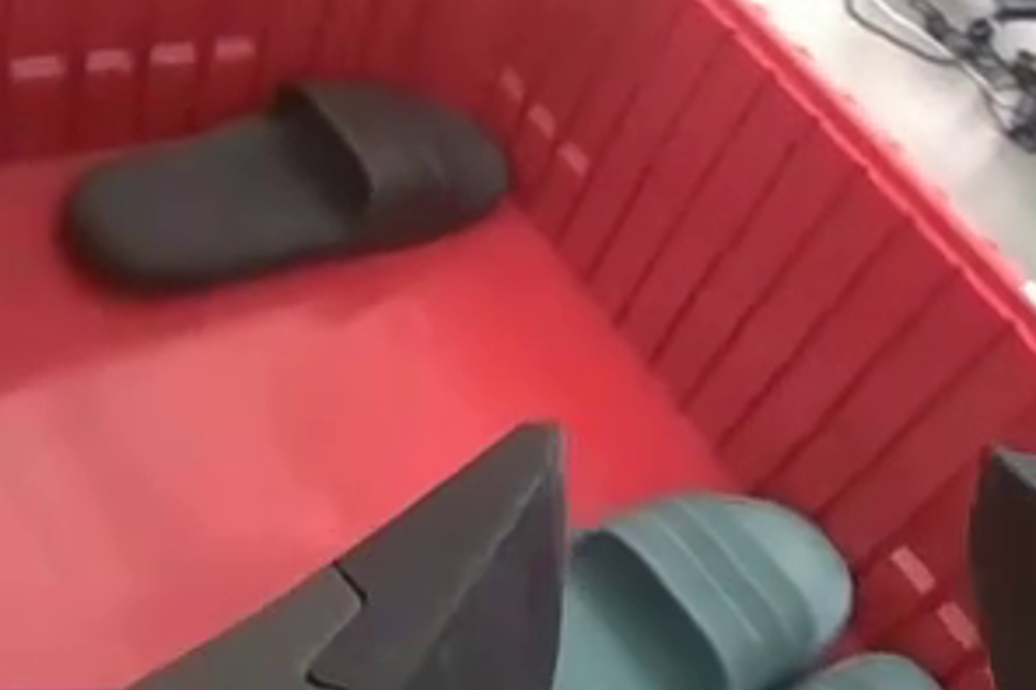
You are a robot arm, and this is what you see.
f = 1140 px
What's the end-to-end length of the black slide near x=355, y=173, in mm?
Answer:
Roughly 224 millimeters at its longest.
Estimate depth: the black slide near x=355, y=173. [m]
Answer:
Roughly 0.589 meters.
